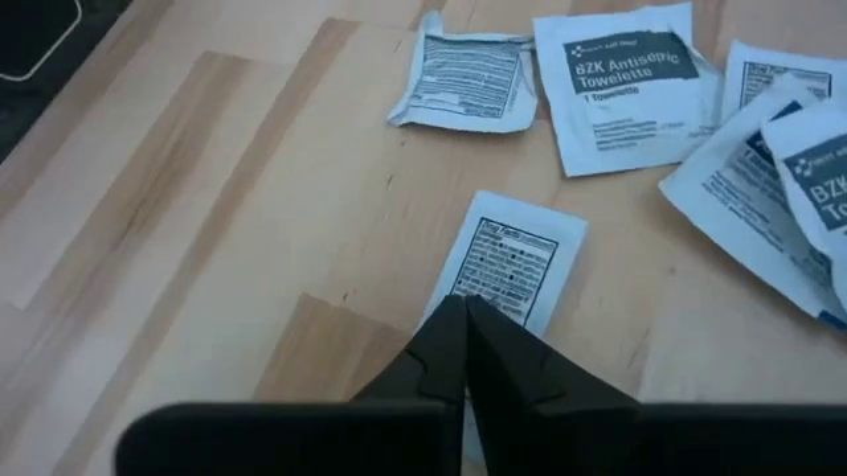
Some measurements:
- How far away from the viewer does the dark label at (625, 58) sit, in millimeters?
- 129 millimeters.
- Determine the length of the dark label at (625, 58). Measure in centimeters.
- 3.5 centimeters.
